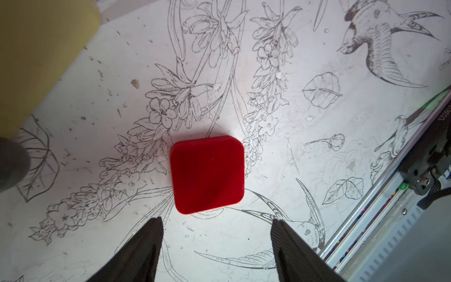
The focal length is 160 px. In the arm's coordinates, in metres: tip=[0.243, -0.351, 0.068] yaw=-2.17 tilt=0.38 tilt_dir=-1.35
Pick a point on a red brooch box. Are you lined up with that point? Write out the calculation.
Red brooch box: at (207, 174)
Going straight down, the gripper lands at: (207, 198)
Error right in the picture ≈ -0.001 m
Error up in the picture ≈ 0.020 m
Picture right, in the arm's axes = (cos(yaw), sin(yaw)) = (cos(-2.17), sin(-2.17)) = (-0.564, -0.826)
Picture up, in the arm's axes = (-sin(yaw), cos(yaw)) = (0.826, -0.564)
Move = error right * picture right + error up * picture up = -0.001 * (-0.564, -0.826) + 0.020 * (0.826, -0.564) = (0.017, -0.010) m
Target = tip + move = (0.243, -0.351) + (0.017, -0.010) = (0.260, -0.361) m
Distance to move = sqrt(0.017^2 + (-0.010)^2) = 0.01972 m
Lined up (within 0.02 m)? 0.01972 < 0.02, so yes
